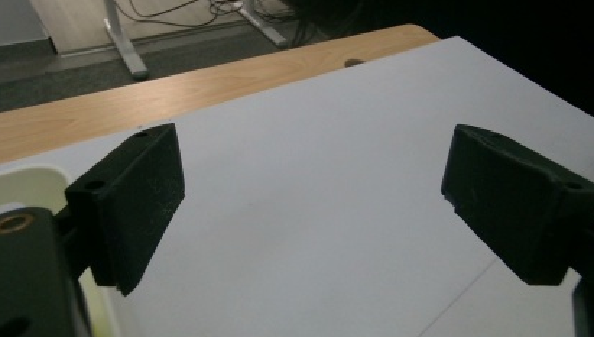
Question: depth from camera for the surface at <492, 313>
Answer in a sentence.
Answer: The camera's distance to the surface at <492, 313> comes out to 10.0 inches.

Question: Estimate how far from the lens the surface at <139, 18> is. Answer in a sentence.
Answer: From the viewpoint of this photo, the surface at <139, 18> is 71.6 inches away.

Question: How far is the surface at <441, 324> from me, looking through this camera? Answer in a sentence.
Answer: By my estimate, the surface at <441, 324> is 9.5 inches from the camera.

Question: Going by depth from the camera, is the surface at <454, 258> the nearer one relative to the surface at <445, 44>? (yes/no)
Answer: yes

